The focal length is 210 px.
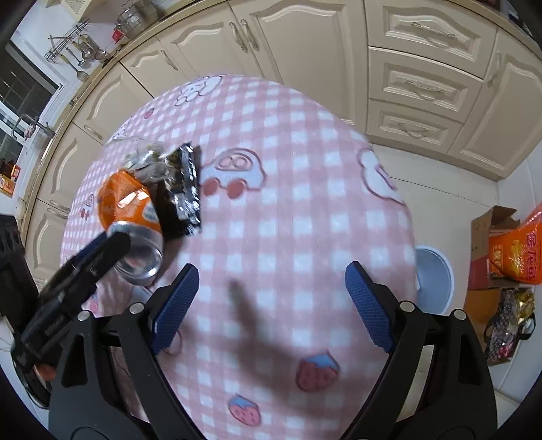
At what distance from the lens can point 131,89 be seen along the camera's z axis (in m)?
0.86

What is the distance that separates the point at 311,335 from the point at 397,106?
0.79m

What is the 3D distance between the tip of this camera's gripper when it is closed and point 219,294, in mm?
46

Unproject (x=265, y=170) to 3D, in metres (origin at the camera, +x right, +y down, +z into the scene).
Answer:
(-0.005, -0.029, 0.159)

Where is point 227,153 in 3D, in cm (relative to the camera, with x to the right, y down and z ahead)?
(-4.0, -4.9, 17.8)

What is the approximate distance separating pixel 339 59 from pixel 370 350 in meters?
0.73

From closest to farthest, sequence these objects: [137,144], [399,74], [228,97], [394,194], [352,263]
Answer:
[352,263] → [394,194] → [228,97] → [137,144] → [399,74]

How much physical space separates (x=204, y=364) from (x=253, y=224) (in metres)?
0.12

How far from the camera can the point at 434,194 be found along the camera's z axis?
71.9 cm

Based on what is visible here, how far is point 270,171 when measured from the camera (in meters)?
0.16

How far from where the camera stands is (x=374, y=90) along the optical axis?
0.58 m

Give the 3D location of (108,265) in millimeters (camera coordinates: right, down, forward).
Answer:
(-112, 39, 107)

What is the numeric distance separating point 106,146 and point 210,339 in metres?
0.40

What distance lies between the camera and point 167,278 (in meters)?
0.15

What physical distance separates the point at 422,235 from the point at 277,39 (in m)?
0.91

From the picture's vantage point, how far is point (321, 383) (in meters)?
0.09

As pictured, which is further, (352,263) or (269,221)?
(269,221)

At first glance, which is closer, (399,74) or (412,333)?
(412,333)

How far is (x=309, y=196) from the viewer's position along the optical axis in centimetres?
14.0

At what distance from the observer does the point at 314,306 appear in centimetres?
11.5

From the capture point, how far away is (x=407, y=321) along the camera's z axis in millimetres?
59

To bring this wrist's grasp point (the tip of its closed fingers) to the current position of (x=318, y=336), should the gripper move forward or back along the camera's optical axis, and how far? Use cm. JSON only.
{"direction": "back", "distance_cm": 2.2}

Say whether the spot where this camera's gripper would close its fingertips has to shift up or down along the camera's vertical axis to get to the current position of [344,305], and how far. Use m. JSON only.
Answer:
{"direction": "down", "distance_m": 0.021}

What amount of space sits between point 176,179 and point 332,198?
5.13 inches

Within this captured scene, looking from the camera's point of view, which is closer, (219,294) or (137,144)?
(219,294)

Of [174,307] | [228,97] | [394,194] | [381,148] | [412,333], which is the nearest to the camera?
[412,333]

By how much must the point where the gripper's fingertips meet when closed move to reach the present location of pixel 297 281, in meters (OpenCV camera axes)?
(0.015, 0.008, -0.006)
